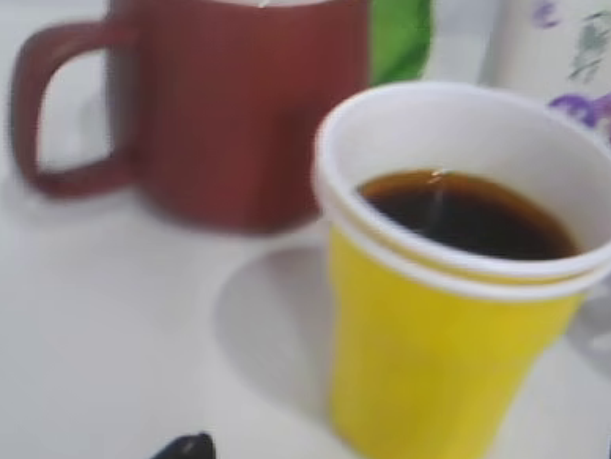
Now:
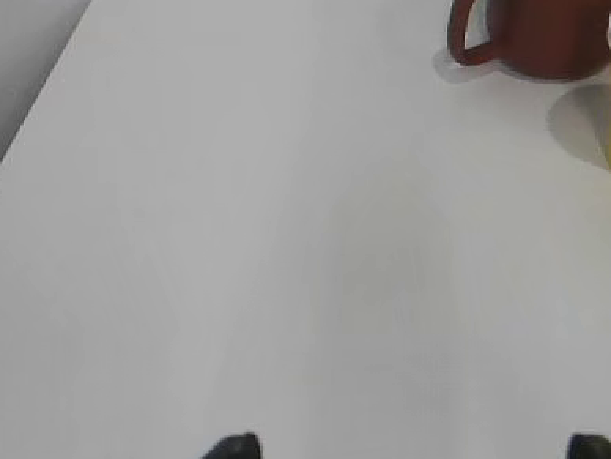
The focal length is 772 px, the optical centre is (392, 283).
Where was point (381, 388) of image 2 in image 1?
out of view
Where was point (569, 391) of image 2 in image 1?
out of view
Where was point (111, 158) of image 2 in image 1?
out of view
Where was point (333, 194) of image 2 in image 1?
out of view
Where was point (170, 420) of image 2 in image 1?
out of view
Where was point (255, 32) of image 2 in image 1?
out of view
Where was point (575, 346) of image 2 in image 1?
out of view
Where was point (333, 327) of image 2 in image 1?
out of view
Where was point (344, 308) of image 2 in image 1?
out of view
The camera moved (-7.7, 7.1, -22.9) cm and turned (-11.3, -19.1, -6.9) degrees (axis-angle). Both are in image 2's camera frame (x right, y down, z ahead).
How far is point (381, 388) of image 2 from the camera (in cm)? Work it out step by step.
In image 1: out of view, so can't triangulate
Depth: about 33.8 cm
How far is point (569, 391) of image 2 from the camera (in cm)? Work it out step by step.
In image 1: out of view, so can't triangulate
Depth: about 33.1 cm
